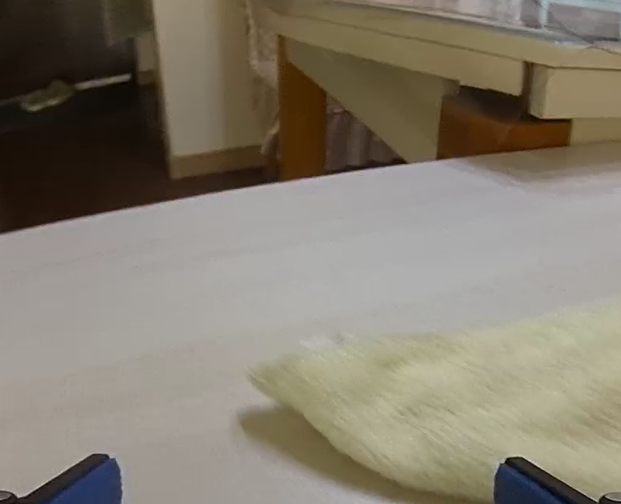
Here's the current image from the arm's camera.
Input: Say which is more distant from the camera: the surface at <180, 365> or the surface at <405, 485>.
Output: the surface at <180, 365>
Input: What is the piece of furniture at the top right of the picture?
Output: A table with wooden legs
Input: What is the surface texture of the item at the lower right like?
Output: It looks soft and fuzzy, like fluffy fabric.
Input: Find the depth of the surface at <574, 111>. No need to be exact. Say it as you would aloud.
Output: sixteen inches
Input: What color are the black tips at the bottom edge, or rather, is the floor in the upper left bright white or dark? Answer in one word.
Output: Dark
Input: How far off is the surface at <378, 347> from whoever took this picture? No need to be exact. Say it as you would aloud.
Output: eight inches
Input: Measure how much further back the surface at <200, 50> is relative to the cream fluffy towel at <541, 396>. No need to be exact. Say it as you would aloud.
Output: sixty-one inches
